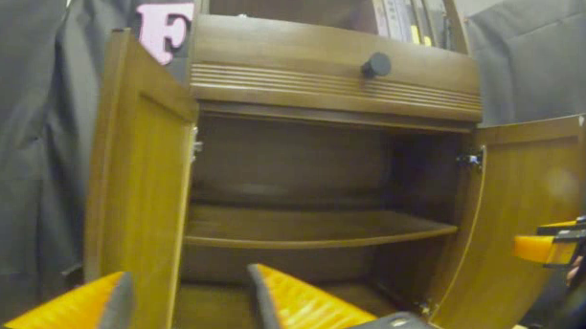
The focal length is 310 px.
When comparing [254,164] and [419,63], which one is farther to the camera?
[254,164]

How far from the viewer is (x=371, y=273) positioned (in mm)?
816

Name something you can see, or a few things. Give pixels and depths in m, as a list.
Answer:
- cabinet (334, 82): 0.375 m

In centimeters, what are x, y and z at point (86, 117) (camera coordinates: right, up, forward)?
(-71.3, 17.5, 87.8)

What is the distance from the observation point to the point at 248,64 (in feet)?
1.12

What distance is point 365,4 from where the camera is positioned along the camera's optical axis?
0.67 metres

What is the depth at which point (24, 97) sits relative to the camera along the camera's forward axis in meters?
0.79

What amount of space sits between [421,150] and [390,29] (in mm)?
322

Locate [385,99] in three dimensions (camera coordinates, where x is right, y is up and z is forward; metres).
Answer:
(0.130, 0.090, 0.396)

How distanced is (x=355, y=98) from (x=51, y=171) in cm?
100.9

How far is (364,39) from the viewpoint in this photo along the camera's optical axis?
1.292 ft

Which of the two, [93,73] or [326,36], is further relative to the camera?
[93,73]

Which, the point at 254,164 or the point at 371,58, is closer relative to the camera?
the point at 371,58

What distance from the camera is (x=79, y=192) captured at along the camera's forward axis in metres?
0.85

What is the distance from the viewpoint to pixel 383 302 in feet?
2.31

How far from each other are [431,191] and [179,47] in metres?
1.03

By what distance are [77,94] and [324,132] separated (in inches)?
34.19

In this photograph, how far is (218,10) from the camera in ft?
2.08
